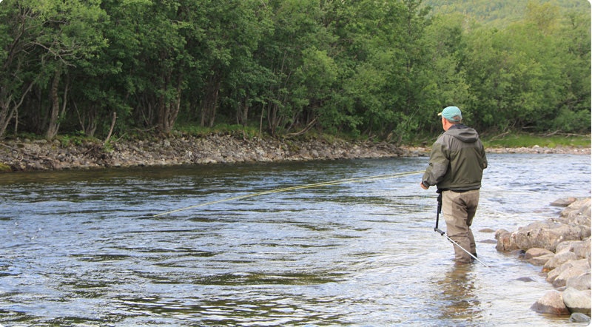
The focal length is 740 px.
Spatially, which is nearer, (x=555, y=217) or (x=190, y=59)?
(x=555, y=217)

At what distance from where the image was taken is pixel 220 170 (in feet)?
87.8

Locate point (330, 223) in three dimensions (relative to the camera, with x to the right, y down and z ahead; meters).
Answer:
(0.59, 1.04, 12.77)

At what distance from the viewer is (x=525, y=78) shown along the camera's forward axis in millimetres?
64688

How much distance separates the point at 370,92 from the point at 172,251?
37.9 metres

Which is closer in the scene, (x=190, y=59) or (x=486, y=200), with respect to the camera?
(x=486, y=200)

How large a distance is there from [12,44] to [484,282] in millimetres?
22399

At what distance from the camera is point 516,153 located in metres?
50.3

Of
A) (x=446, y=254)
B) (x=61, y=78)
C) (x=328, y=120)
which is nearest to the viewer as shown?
(x=446, y=254)

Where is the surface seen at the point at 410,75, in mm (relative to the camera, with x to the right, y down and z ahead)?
(7627, -5899, 49406)

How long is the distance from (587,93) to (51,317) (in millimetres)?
72515

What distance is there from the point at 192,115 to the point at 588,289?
35.4 m

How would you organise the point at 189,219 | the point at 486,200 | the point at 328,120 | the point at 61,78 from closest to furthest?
the point at 189,219 < the point at 486,200 < the point at 61,78 < the point at 328,120

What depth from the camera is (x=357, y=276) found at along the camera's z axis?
816cm

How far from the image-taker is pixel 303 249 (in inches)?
391

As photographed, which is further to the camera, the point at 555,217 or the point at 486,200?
the point at 486,200

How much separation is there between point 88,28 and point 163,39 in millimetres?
5236

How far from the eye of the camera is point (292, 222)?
42.0 feet

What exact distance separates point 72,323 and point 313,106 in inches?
1522

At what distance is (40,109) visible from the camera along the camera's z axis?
3152cm

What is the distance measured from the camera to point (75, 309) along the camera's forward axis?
21.8ft

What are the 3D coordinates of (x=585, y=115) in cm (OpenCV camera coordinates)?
(2679, -448, 6850)

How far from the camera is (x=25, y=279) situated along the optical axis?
7.89m
